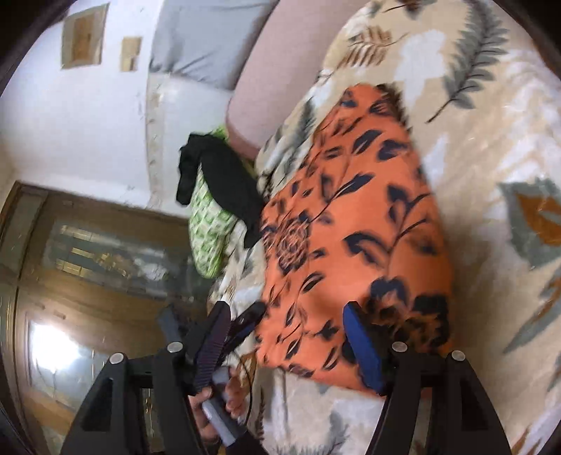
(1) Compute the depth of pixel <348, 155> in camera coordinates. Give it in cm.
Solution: Approximately 16.3 cm.
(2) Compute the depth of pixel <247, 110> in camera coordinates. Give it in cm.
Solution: Approximately 48.7 cm.
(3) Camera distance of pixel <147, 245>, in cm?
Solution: Approximately 116.9 cm.
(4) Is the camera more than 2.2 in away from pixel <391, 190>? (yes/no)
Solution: Yes.
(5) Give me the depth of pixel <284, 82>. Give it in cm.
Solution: Approximately 38.2 cm.
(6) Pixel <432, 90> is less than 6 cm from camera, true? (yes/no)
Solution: No.
